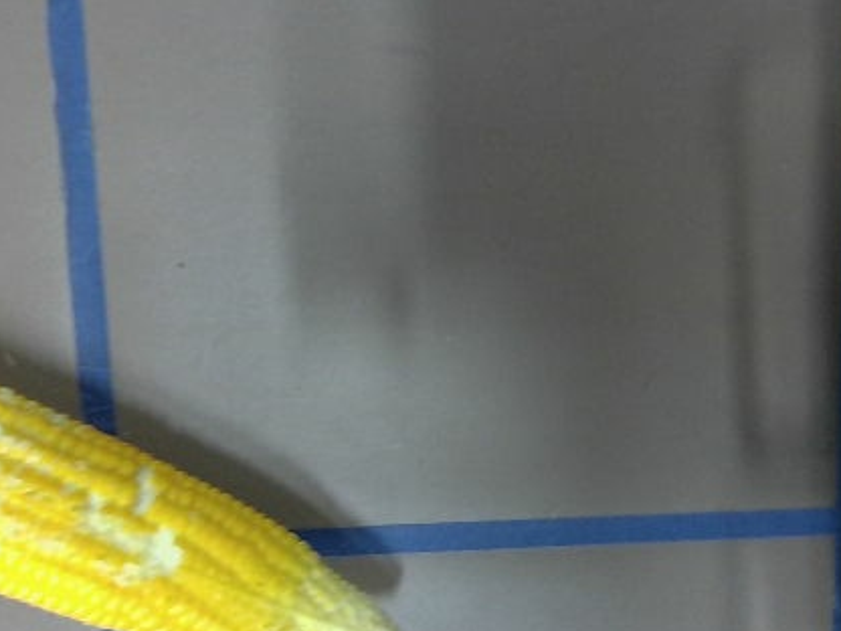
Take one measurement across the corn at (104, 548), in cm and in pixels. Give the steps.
True size ~ 4.7 cm
Endpoints: (74, 617), (145, 456)
Size in pixels = sqrt((145 - 74)**2 + (617 - 456)**2) = 176 px
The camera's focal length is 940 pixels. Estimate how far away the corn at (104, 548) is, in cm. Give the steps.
Depth = focal length * true size / size in pixels = 940 * 4.7 / 176 = 25.1 cm
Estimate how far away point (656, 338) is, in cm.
30.7
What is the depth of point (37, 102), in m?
0.275
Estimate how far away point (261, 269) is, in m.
0.290
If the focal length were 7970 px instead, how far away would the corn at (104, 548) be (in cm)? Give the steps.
Depth = focal length * true size / size in pixels = 7970 * 4.7 / 176 = 212.8 cm
